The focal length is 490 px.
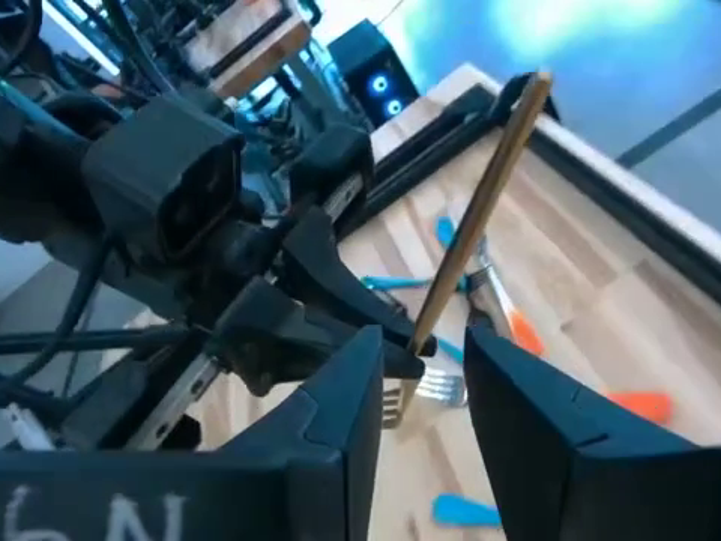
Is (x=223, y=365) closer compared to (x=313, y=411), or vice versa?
(x=313, y=411)

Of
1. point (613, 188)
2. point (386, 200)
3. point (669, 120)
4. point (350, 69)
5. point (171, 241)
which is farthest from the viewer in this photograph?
point (350, 69)

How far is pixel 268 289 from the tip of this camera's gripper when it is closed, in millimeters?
105

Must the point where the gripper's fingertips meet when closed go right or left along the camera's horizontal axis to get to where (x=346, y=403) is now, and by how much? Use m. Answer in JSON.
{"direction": "left", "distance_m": 0.019}

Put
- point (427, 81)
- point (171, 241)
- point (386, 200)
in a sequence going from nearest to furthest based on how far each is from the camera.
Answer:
point (171, 241)
point (386, 200)
point (427, 81)

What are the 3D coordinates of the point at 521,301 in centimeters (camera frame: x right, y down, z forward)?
(14.5, 2.7, 43.2)

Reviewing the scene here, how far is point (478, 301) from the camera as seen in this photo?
459mm

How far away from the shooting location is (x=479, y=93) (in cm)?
63.1

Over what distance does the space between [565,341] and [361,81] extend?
5.900 feet

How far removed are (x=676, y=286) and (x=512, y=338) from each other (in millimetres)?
131

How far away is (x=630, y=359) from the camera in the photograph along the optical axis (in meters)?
0.35

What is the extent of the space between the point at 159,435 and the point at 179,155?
0.10 m

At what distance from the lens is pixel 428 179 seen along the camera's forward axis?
0.62 metres

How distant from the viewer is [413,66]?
2.85m

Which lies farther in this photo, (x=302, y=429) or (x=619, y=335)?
(x=619, y=335)

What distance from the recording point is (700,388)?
30.9 centimetres

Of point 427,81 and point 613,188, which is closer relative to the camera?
point 613,188

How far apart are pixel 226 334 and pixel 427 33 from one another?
3.23 meters

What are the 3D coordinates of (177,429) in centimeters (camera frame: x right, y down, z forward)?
(-7.6, 6.6, 20.8)

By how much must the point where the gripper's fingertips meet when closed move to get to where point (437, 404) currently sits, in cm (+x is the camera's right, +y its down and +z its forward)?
(5.0, 9.7, 31.1)

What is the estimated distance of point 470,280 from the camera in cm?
47.6

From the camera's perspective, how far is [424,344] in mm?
193

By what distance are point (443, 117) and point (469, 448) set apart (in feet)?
1.41

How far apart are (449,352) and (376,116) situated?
178.0 cm

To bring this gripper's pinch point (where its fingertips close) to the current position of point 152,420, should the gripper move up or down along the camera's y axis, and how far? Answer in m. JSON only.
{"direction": "down", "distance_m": 0.037}

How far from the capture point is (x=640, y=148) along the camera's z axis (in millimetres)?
1531

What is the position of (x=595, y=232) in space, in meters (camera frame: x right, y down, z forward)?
(0.211, -0.034, 0.427)
